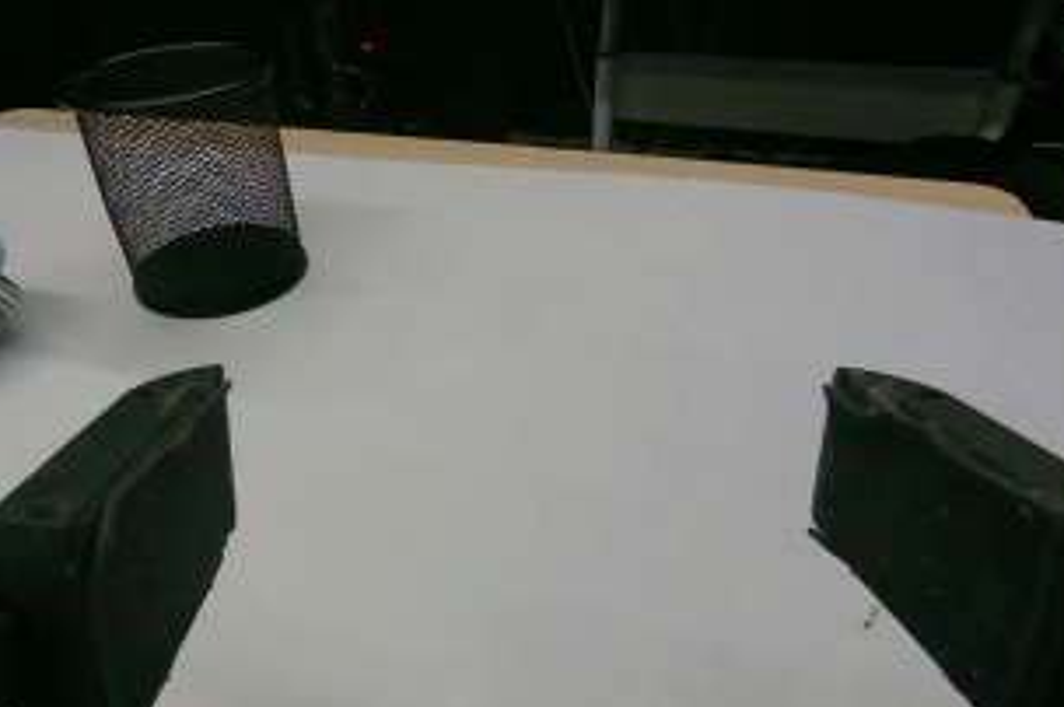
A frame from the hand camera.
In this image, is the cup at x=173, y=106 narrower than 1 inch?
no

